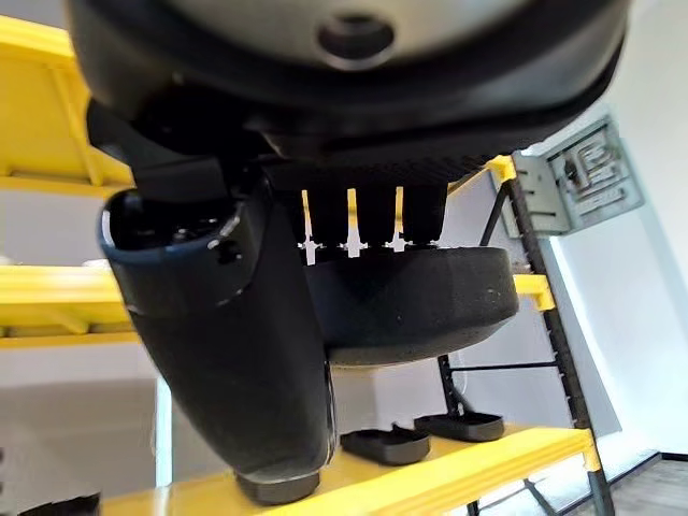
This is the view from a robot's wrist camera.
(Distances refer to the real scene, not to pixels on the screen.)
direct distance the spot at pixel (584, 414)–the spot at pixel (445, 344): 87.7 centimetres
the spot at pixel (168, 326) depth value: 6.1 centimetres
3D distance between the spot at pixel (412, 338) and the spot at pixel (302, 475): 5.9 centimetres
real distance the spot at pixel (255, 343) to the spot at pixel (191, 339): 1.2 centimetres
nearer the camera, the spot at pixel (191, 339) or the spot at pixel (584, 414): the spot at pixel (191, 339)
